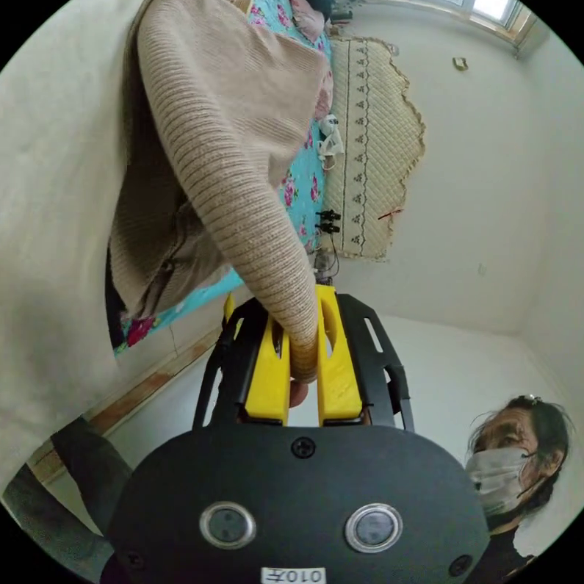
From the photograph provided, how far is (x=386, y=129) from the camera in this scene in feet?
4.574

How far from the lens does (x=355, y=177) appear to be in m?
1.609

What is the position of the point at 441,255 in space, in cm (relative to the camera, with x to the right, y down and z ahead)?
(150.5, -36.5, 173.7)

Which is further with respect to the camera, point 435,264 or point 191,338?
point 435,264

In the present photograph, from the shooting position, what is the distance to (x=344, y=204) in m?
1.721

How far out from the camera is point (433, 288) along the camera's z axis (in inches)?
74.20

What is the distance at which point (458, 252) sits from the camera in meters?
1.672

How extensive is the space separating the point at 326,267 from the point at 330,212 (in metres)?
0.587

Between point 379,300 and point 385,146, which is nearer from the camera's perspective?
point 385,146

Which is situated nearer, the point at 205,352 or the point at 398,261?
the point at 205,352

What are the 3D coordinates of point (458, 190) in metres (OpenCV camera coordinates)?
(1.602, -0.976, 1.461)

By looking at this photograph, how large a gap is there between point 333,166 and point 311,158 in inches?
16.23

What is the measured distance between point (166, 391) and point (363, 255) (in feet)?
6.333

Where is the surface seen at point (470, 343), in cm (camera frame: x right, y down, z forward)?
(182.2, 53.2, 160.4)

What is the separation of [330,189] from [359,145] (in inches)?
19.29

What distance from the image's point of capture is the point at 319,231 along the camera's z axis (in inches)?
72.24

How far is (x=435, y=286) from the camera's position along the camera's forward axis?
1.868 m

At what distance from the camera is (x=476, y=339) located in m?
1.674

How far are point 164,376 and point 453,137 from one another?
3037 mm

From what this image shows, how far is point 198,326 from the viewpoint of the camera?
131.1cm

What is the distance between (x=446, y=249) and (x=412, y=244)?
0.376 m
